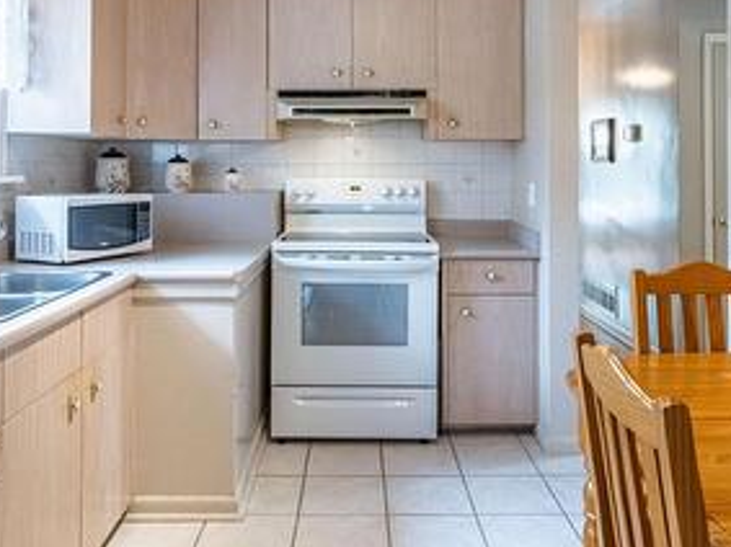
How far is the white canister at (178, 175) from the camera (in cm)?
360.0
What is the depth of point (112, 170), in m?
3.43
